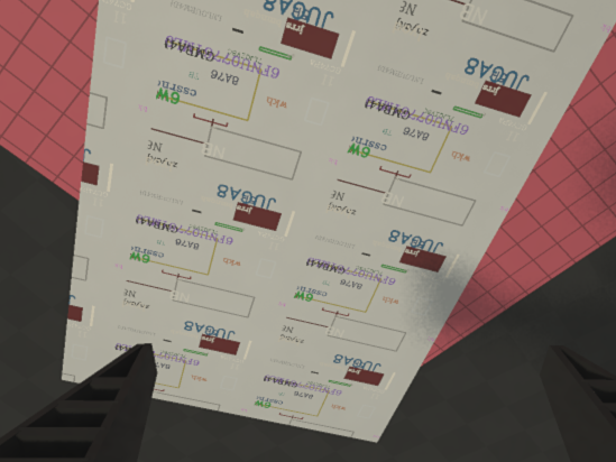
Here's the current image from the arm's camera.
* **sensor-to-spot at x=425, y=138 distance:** 255 millimetres
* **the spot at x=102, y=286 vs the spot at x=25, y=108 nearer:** The spot at x=25, y=108
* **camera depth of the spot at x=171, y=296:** 302 millimetres
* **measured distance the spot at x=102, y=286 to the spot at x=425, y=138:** 190 millimetres
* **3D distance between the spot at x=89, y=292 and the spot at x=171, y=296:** 45 millimetres
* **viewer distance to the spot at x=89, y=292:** 300 millimetres
